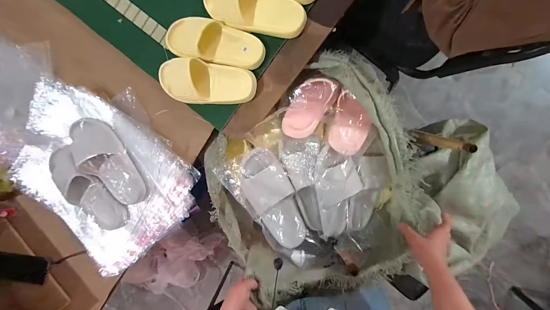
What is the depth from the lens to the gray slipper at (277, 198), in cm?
59.7
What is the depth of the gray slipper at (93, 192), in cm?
61.3
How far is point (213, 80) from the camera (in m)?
0.535
